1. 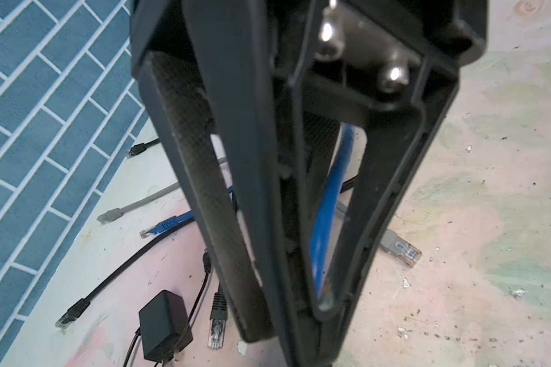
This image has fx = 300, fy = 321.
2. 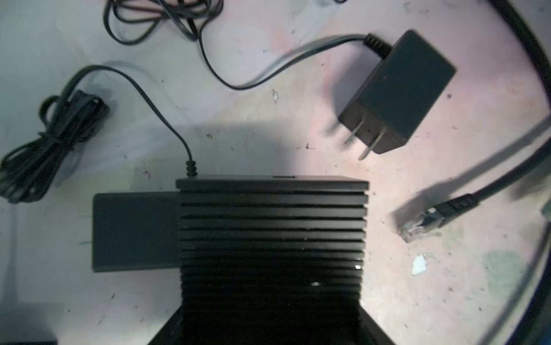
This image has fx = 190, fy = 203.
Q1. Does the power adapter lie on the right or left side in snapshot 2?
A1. right

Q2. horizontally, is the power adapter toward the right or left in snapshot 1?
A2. left

